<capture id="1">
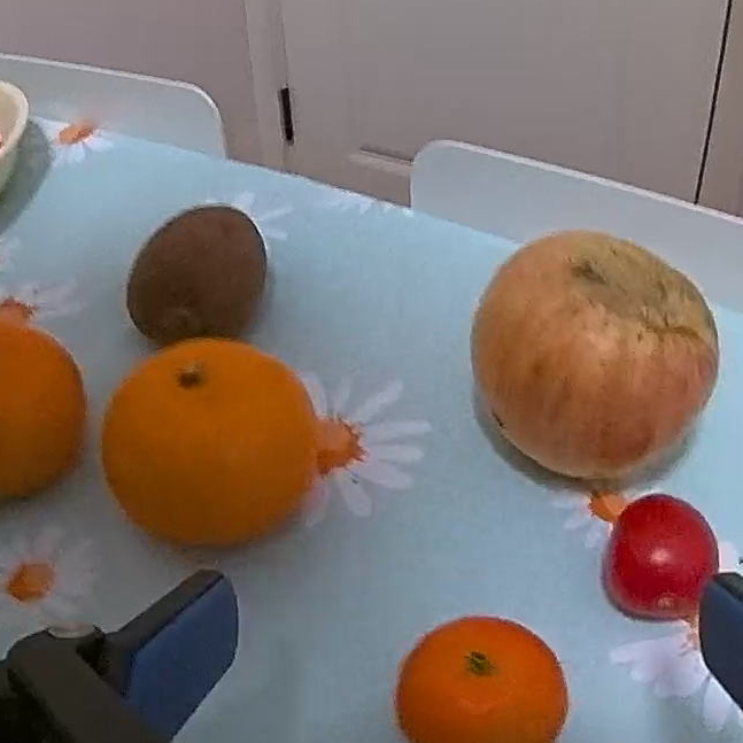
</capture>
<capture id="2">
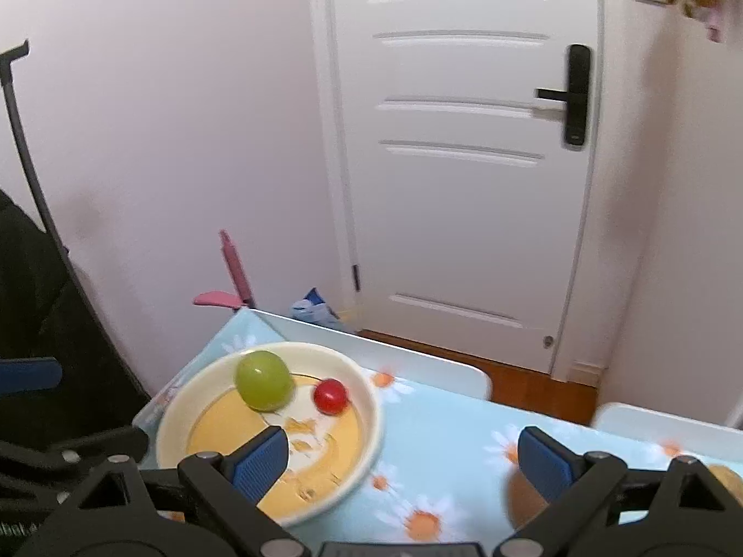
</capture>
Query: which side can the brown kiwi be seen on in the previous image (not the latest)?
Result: Left.
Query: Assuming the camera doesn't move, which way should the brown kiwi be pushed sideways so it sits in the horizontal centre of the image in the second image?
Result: Left.
